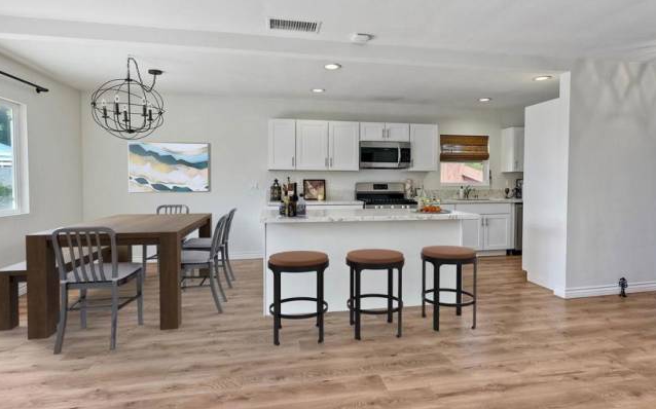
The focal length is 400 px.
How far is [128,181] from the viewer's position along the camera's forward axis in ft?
19.0

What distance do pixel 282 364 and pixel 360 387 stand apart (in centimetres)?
58

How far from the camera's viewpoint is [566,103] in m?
3.80

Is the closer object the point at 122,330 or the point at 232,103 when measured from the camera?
the point at 122,330

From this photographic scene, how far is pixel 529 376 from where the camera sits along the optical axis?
2408 millimetres

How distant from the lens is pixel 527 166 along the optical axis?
451cm

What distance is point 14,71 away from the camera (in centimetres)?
420

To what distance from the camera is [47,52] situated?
3.89 meters

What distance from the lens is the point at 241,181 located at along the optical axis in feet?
19.5

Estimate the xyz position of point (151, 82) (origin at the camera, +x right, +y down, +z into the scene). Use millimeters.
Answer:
(-2155, -1507, 5061)

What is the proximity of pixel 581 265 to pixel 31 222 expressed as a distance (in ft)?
19.0

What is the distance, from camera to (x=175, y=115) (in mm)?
5770

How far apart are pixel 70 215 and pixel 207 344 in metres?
3.55

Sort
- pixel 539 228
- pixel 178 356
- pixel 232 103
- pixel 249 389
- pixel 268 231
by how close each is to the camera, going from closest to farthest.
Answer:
pixel 249 389 < pixel 178 356 < pixel 268 231 < pixel 539 228 < pixel 232 103

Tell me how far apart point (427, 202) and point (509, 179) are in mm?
3648

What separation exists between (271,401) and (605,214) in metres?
3.69

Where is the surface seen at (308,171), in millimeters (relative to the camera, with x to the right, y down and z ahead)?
(-272, -509, 6055)

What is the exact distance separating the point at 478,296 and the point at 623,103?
8.12 ft

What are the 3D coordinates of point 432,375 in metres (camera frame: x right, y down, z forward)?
(0.65, 1.05, 2.46)

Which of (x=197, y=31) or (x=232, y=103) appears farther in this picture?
(x=232, y=103)

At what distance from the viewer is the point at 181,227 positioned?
355cm

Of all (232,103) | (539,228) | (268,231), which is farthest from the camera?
(232,103)

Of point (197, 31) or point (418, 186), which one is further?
point (418, 186)
